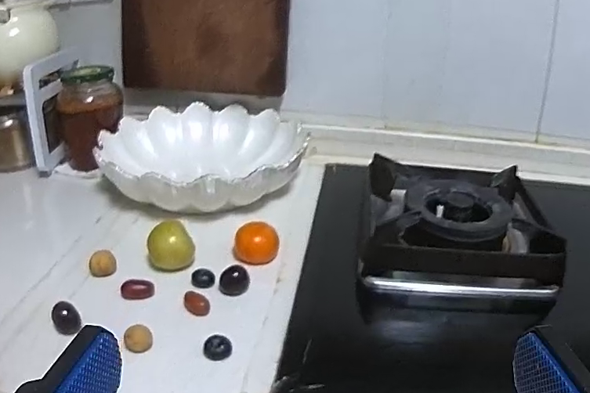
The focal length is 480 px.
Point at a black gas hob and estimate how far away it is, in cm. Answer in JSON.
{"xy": [468, 242], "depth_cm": 46.4}
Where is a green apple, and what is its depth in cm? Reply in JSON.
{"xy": [170, 246], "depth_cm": 44.1}
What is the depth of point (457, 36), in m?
0.675
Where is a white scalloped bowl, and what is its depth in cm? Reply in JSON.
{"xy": [201, 156], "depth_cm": 69.9}
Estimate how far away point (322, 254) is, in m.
0.495
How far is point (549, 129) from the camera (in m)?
0.716
